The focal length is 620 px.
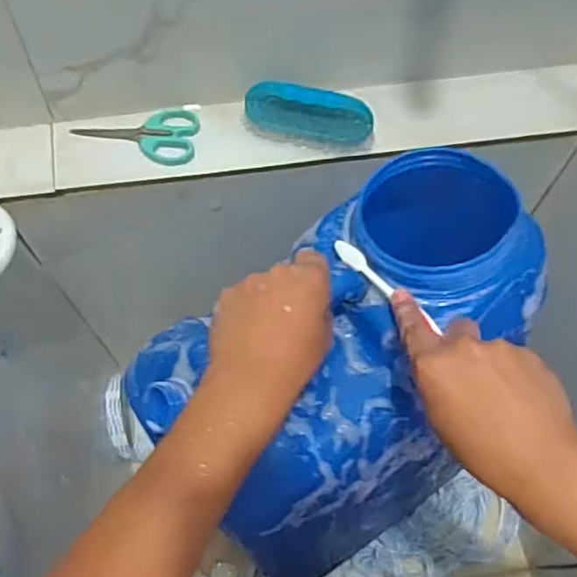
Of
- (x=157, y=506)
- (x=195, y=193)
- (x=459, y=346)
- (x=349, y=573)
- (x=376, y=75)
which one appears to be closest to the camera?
(x=157, y=506)

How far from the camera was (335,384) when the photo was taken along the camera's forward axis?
1.487ft

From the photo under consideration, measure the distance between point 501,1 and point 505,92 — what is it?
8.5 centimetres

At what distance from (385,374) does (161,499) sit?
0.666 feet

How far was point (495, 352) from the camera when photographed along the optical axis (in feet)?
1.184

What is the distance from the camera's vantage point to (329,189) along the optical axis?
67.9cm

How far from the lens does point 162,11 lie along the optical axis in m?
0.540

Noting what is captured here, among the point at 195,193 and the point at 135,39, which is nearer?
the point at 135,39

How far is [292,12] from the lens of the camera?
26.56 inches

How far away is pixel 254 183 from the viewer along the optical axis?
66.4cm

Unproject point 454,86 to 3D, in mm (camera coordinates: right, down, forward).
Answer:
(167, -204, 658)

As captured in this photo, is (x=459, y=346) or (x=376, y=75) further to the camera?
(x=376, y=75)

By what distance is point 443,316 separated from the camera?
43.5 cm

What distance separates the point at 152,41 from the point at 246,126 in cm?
11.8

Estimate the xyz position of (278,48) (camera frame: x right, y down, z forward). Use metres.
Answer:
(-0.012, -0.257, 0.687)

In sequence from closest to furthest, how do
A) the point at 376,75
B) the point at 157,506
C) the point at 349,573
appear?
1. the point at 157,506
2. the point at 376,75
3. the point at 349,573

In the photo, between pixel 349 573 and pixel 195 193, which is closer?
pixel 195 193

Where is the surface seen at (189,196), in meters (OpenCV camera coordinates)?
(-0.103, -0.093, 0.635)

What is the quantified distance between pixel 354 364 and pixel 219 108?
31.5cm

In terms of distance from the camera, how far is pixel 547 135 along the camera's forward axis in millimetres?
650

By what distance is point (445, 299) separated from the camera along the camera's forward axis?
444mm

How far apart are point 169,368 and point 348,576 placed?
0.508 meters

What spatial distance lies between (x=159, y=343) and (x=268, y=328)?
0.344ft
